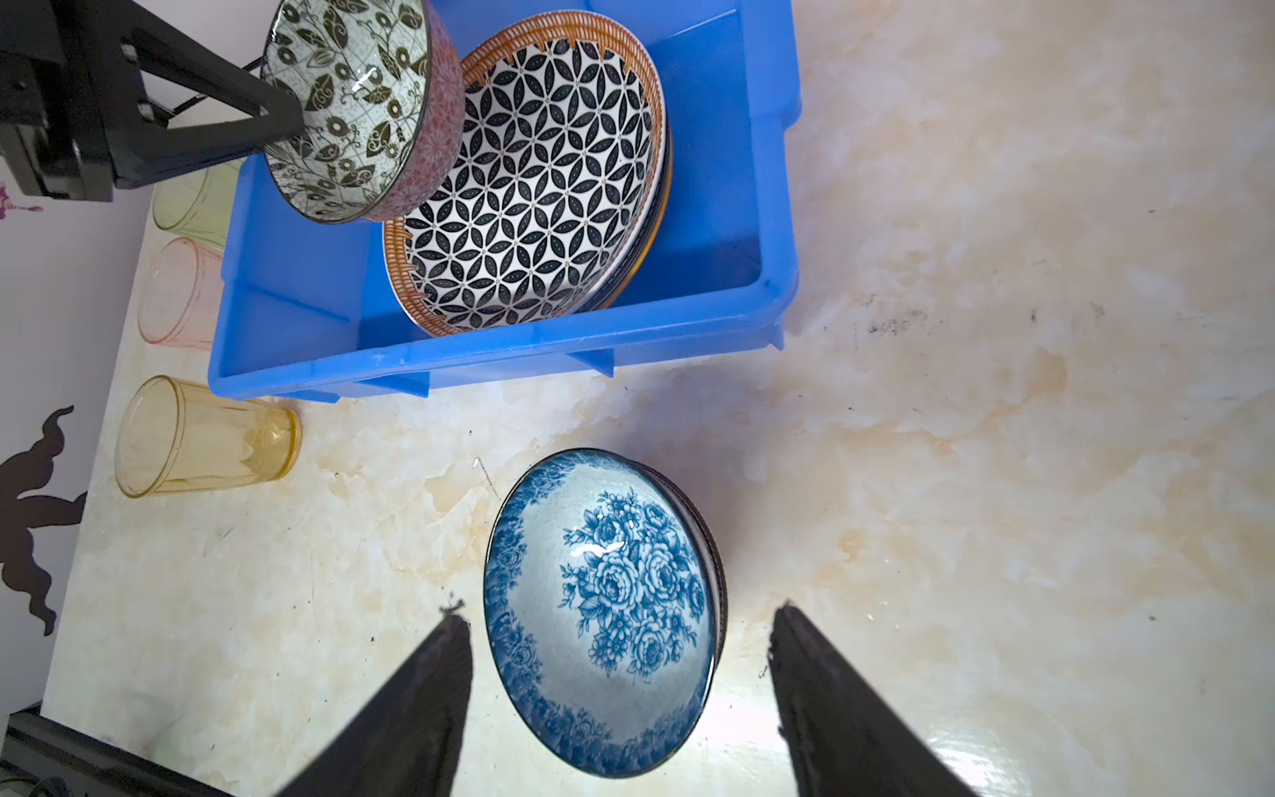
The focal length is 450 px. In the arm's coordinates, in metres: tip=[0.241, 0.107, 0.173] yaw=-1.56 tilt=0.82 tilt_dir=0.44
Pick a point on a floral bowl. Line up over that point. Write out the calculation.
Floral bowl: at (604, 585)
Where the gripper would land: (699, 580)
Offset right in the image ≈ -0.063 m
Offset up in the image ≈ -0.012 m
Image right, in the arm's axes = (cos(yaw), sin(yaw)) = (cos(-1.56), sin(-1.56)) = (0.011, -1.000)
Image up, in the arm's axes = (-sin(yaw), cos(yaw)) = (1.000, 0.011)
Move = offset right × image right + offset up × image up = -0.063 × (0.011, -1.000) + (-0.012) × (1.000, 0.011) = (-0.013, 0.063) m
New position = tip + move = (0.241, 0.107) + (-0.013, 0.063) = (0.228, 0.170) m
Length of the move = √((-0.013)² + 0.063²) = 0.064 m
Already lined up (within 0.02 m)? 0.064 ≥ 0.02, so no
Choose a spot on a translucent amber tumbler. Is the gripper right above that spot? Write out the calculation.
Translucent amber tumbler: at (196, 441)
Where the gripper would land: (699, 580)
Offset right in the image ≈ -0.364 m
Offset up in the image ≈ 0.069 m
Image right, in the arm's axes = (cos(yaw), sin(yaw)) = (cos(-1.56), sin(-1.56)) = (0.011, -1.000)
Image up, in the arm's axes = (-sin(yaw), cos(yaw)) = (1.000, 0.011)
Move = offset right × image right + offset up × image up = -0.364 × (0.011, -1.000) + 0.069 × (1.000, 0.011) = (0.065, 0.365) m
New position = tip + move = (0.241, 0.107) + (0.065, 0.365) = (0.306, 0.472) m
Length of the move = √(0.065² + 0.365²) = 0.371 m
Lined up (within 0.02 m)? 0.371 ≥ 0.02, so no
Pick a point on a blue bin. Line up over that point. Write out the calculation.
Blue bin: at (316, 333)
Where the gripper would land: (699, 580)
Offset right in the image ≈ -0.304 m
Offset up in the image ≈ 0.148 m
Image right, in the arm's axes = (cos(yaw), sin(yaw)) = (cos(-1.56), sin(-1.56)) = (0.011, -1.000)
Image up, in the arm's axes = (-sin(yaw), cos(yaw)) = (1.000, 0.011)
Move = offset right × image right + offset up × image up = -0.304 × (0.011, -1.000) + 0.148 × (1.000, 0.011) = (0.145, 0.306) m
New position = tip + move = (0.241, 0.107) + (0.145, 0.306) = (0.386, 0.413) m
Length of the move = √(0.145² + 0.306²) = 0.339 m
Already lined up (within 0.02 m)? 0.339 ≥ 0.02, so no
